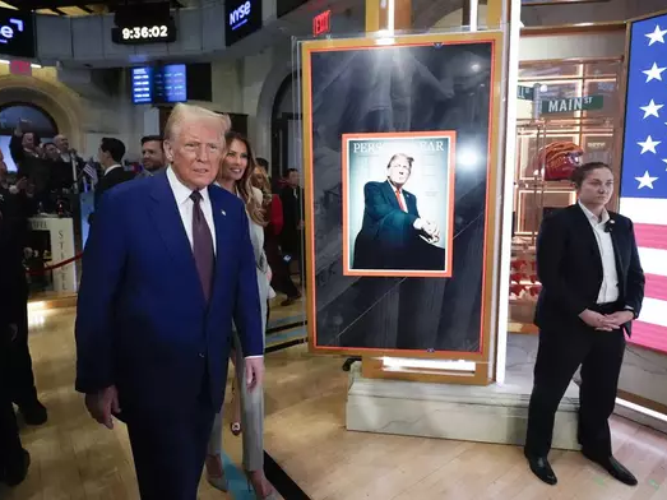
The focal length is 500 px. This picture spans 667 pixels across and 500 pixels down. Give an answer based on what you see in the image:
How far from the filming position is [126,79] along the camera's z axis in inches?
426

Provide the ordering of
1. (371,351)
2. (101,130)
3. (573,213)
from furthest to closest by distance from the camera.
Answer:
(101,130) > (371,351) > (573,213)

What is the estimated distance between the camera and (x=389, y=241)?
273 centimetres

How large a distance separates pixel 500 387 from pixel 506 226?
94cm

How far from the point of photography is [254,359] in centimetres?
181

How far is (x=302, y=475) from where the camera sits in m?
2.56

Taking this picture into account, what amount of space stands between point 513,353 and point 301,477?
1.80m

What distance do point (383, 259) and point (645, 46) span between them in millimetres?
2047

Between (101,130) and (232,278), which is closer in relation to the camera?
(232,278)

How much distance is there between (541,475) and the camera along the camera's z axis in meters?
2.54

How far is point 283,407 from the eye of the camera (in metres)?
3.34

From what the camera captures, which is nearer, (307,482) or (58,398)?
(307,482)

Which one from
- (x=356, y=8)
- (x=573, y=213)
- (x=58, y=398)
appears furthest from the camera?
(x=356, y=8)

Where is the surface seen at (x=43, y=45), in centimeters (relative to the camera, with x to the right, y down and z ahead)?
(-538, -380, 914)

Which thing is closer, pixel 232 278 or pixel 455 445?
pixel 232 278

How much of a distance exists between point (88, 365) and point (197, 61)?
9433 millimetres

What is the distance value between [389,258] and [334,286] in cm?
34

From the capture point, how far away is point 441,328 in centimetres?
281

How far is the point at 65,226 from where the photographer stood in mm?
6053

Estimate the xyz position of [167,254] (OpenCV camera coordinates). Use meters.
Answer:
(-0.50, 0.01, 1.48)

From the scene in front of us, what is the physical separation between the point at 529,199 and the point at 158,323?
3.70 m

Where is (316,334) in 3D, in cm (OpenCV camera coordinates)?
(-10, 49, 286)

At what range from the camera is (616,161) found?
323cm
